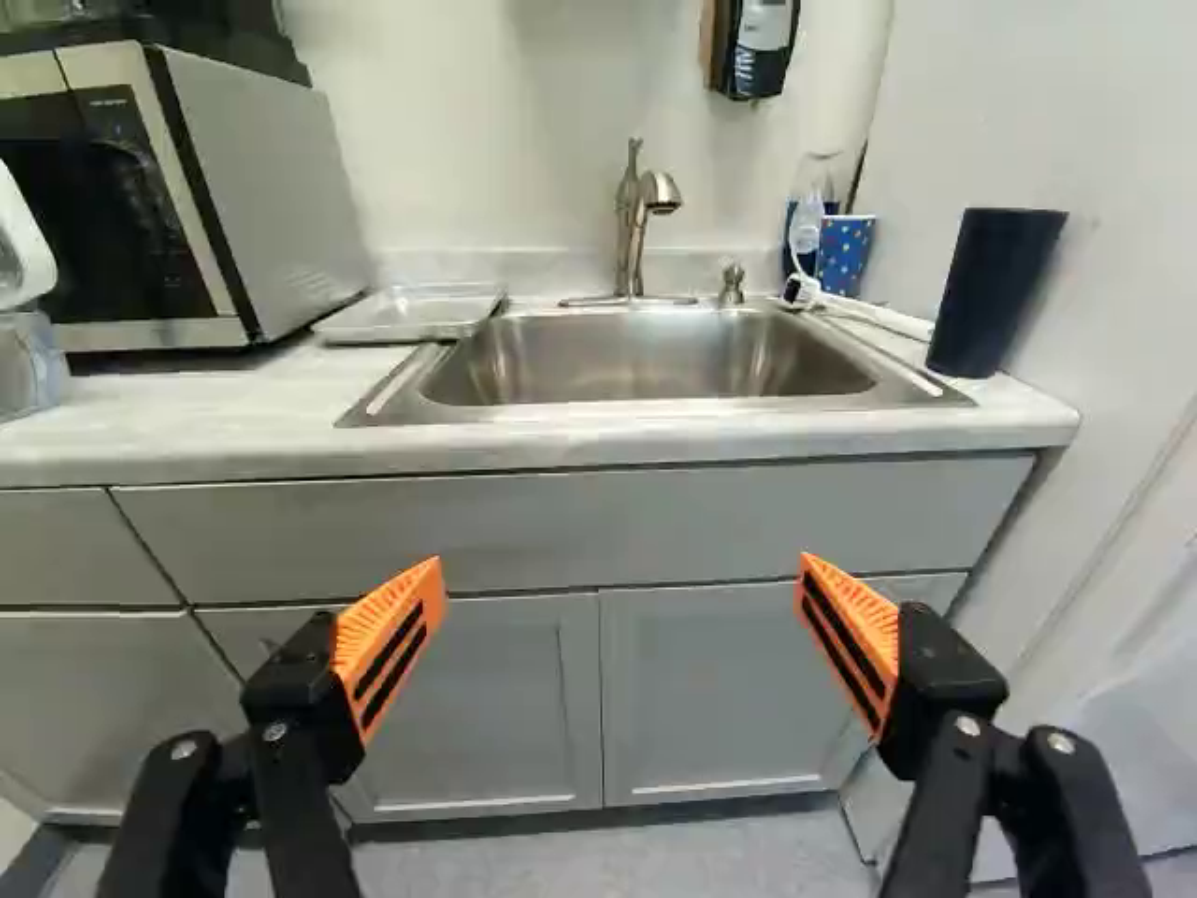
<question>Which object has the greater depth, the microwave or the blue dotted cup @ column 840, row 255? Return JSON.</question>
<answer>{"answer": "blue dotted cup"}</answer>
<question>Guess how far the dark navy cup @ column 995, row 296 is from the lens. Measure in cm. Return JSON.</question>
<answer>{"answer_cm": 45.8}</answer>
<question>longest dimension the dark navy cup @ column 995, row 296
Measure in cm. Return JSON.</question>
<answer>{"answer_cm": 17.0}</answer>
